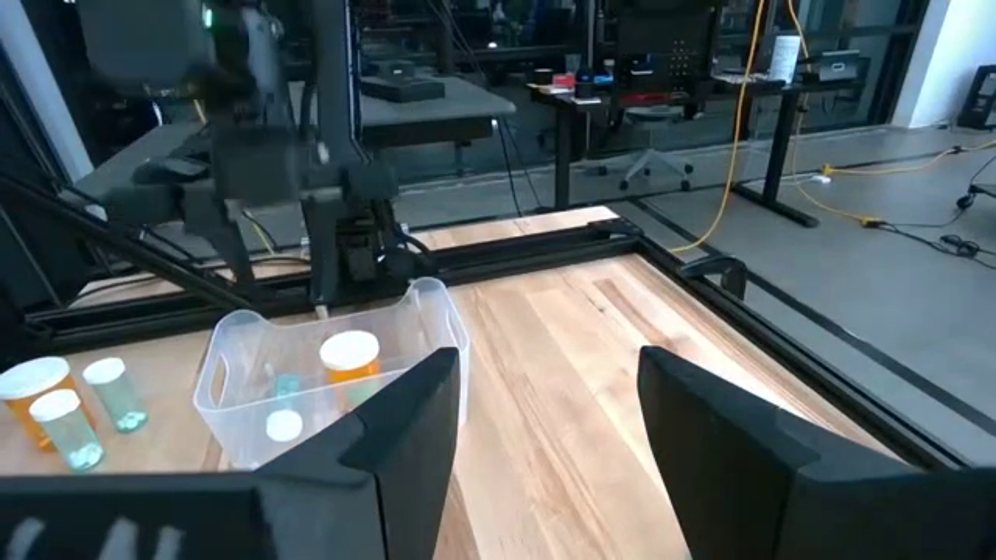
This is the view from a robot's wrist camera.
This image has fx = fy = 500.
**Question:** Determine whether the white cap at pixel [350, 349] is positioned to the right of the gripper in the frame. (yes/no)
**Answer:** No.

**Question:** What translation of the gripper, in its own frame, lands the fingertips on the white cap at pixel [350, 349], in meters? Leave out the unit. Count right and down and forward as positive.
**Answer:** -0.138, 0.136, 0.259

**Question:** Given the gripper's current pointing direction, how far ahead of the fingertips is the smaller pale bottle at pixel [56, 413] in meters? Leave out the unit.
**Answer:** 0.206

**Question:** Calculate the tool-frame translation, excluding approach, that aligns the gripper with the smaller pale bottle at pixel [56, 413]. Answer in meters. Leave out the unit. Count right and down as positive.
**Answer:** -0.339, 0.161

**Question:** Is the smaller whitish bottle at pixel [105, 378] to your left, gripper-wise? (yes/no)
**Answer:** Yes.

